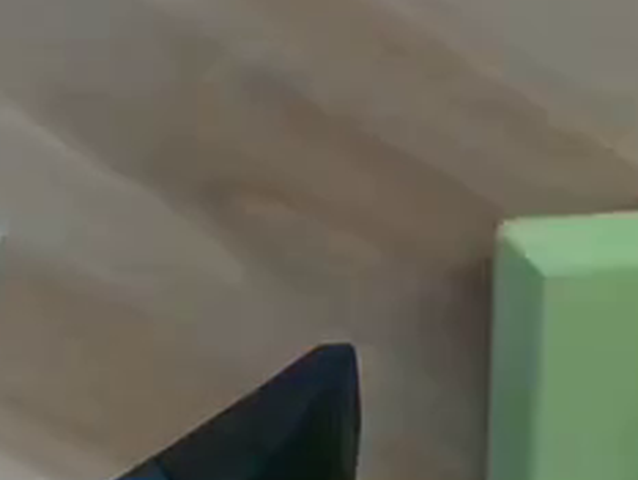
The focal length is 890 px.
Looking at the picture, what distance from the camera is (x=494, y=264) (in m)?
0.11

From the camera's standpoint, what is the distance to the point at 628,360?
99 millimetres

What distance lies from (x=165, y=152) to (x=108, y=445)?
4.5cm

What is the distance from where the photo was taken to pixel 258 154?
114 mm

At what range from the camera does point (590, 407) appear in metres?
0.10

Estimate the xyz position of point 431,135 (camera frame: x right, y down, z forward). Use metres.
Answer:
(0.014, -0.013, 0.109)

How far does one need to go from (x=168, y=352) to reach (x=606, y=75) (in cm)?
6.9

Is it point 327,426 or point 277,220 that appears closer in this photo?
point 327,426

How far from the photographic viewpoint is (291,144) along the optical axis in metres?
0.11

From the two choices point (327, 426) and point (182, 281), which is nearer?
point (327, 426)

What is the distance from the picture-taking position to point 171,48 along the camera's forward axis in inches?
4.39

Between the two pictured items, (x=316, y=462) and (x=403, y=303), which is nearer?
(x=316, y=462)

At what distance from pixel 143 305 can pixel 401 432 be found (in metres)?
0.04

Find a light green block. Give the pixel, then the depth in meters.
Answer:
(625, 448), 0.103 meters

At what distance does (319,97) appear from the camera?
110 millimetres

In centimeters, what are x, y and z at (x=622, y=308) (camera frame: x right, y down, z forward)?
(3.5, 0.8, 9.7)

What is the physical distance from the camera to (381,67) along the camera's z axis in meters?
0.11

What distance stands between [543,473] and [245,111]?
0.187 feet
